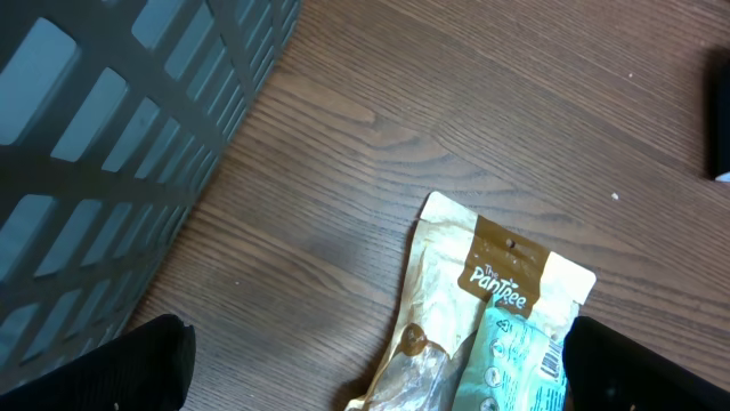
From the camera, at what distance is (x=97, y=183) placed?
132 mm

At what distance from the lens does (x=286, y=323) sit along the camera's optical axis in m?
0.28

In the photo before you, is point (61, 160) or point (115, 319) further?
point (115, 319)

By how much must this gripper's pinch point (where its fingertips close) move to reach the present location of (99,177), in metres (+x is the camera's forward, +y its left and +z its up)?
(0.036, 0.095, 0.044)

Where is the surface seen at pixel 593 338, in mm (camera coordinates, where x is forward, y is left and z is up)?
(81, -50, -29)

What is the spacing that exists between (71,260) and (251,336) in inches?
6.20

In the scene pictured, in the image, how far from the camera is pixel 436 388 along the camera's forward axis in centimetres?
25.8

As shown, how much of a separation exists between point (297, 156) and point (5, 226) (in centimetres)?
20.0

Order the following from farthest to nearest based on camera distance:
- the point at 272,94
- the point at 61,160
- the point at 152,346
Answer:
1. the point at 272,94
2. the point at 61,160
3. the point at 152,346

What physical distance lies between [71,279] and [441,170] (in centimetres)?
24.5

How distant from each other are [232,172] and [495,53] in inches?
9.46

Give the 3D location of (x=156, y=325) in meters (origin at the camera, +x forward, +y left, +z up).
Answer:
(0.085, 0.049, -0.027)

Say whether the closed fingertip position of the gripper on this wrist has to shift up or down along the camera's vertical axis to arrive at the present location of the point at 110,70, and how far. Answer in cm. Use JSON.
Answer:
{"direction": "up", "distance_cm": 7.3}

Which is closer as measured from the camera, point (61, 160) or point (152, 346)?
point (152, 346)

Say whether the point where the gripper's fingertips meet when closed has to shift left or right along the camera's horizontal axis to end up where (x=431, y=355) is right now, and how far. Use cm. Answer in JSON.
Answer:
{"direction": "right", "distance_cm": 4.6}

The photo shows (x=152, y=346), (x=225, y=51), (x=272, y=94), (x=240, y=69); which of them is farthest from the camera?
(x=272, y=94)

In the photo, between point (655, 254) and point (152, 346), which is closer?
point (152, 346)

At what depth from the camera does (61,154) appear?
0.11 m

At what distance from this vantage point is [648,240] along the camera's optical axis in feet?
1.05

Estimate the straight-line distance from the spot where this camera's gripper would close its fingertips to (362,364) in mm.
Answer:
209

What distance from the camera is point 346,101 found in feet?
0.98

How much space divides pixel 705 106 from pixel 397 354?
0.36 meters

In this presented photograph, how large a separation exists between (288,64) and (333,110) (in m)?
0.05

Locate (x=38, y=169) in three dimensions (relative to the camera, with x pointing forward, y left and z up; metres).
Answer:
(0.100, 0.090, 0.010)

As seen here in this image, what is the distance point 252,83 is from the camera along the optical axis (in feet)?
0.80

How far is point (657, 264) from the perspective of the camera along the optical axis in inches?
12.60

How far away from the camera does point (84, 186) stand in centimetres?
12.5
